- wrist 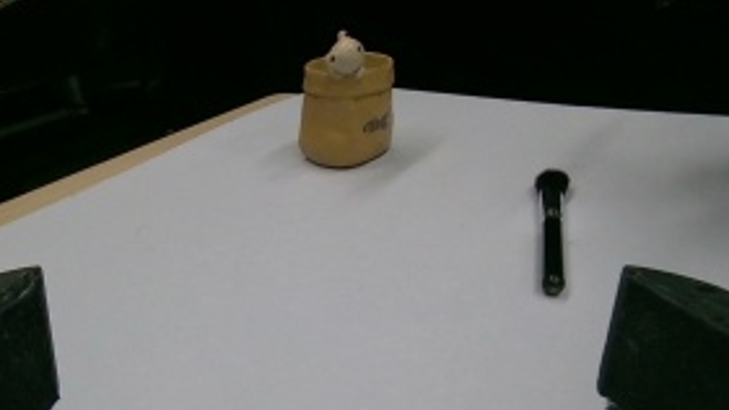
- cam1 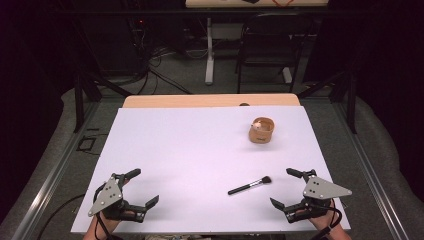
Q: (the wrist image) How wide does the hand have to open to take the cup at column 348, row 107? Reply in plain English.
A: Approximately 7.1 cm.
